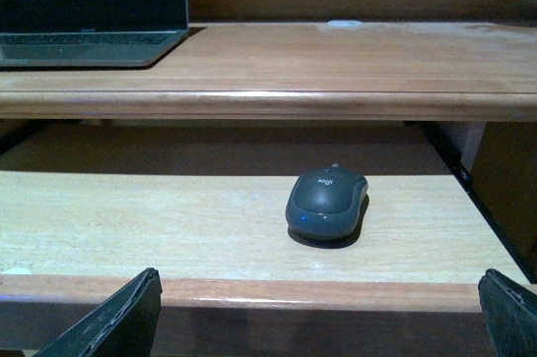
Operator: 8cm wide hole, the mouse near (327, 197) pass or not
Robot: yes
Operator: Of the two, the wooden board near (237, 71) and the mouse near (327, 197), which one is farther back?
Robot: wooden board
